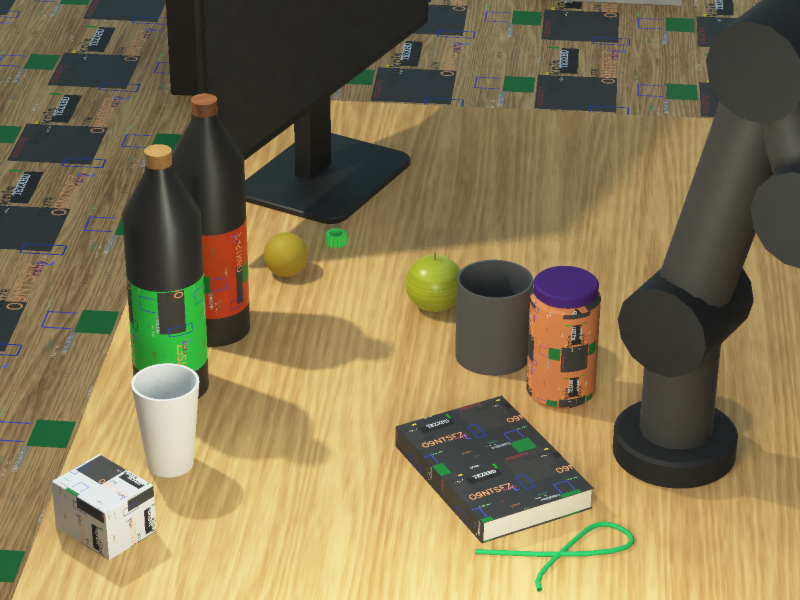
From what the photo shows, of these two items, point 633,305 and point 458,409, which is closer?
point 633,305

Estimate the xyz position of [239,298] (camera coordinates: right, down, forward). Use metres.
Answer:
(-0.193, -0.002, 2.653)

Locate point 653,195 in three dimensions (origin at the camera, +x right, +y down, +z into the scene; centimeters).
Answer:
(34.5, -14.2, 300.2)

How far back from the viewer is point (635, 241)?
289.5cm

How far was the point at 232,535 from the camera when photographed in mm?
2352

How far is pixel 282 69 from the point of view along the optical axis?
2.844m

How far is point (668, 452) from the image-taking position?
2.426m

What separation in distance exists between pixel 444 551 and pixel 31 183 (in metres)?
2.399

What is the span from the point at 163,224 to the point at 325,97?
0.585 meters

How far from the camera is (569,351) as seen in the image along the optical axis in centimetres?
251.2

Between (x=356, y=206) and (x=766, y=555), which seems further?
(x=356, y=206)

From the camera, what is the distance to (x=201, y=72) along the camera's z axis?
2673 millimetres

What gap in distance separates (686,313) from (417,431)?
34.9cm

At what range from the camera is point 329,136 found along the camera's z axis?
3.029 meters

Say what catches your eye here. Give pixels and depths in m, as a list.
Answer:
- jar (563, 337): 2.503 m
- cup (167, 417): 2.389 m

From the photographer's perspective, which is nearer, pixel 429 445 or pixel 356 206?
pixel 429 445

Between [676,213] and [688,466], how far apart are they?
2.061 ft

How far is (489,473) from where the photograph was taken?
2404mm
